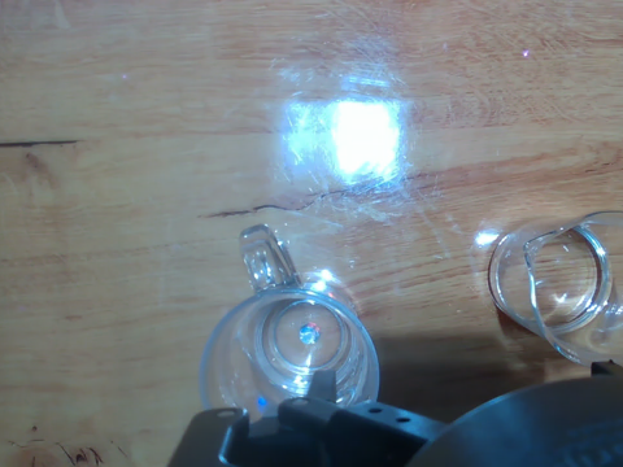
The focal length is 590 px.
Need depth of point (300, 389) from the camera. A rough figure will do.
approximately 406 mm
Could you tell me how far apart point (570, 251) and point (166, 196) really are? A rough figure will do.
approximately 296 mm
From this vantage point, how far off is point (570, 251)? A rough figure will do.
approximately 413 mm
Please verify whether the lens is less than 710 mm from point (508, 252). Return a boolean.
true
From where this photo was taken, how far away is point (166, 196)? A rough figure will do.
approximately 437 mm
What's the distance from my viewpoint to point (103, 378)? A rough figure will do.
approximately 443 mm
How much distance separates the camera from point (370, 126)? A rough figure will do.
approximately 424 mm
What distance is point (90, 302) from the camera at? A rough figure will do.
approximately 443 mm
